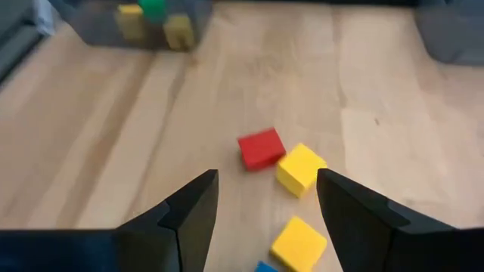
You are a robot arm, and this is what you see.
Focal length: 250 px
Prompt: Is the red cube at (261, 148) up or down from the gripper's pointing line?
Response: Down.

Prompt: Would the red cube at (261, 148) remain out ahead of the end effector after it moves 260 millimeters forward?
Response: No.

